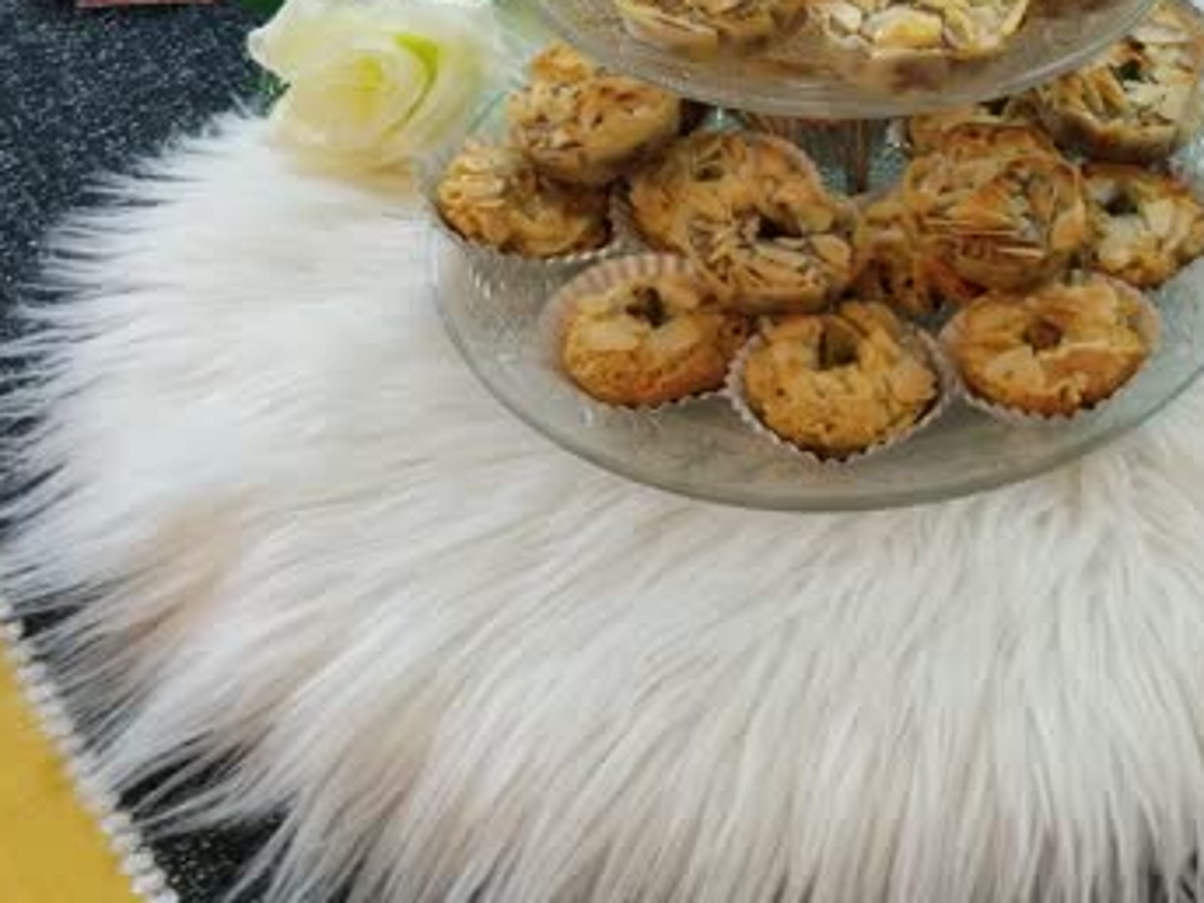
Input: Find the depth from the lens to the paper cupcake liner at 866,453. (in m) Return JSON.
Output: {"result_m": 0.957}
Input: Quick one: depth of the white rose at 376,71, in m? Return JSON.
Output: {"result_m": 1.041}
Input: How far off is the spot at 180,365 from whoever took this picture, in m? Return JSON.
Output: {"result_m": 1.007}
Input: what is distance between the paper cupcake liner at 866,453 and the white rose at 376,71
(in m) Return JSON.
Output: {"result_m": 0.214}
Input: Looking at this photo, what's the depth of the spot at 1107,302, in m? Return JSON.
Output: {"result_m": 0.968}
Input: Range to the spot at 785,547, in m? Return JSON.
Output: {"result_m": 0.950}
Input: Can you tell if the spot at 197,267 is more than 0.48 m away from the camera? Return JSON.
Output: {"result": true}
